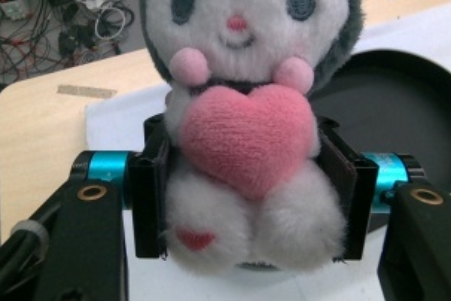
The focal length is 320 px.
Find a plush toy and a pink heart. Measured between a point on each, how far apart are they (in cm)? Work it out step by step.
Plush toy: pixel (252, 15), depth ≈ 6.3 cm
Pink heart: pixel (247, 133), depth ≈ 5.7 cm
Gap across the image ≈ 2.3 cm
Depth gap = 6.3 - 5.7 = 0.6 cm
Total distance = √(gap across the image² + depth gap²) = √(2.3² + 0.6²) = 2.4 cm
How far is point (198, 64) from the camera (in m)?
0.066
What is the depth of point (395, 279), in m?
0.066
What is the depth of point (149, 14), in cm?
7.1
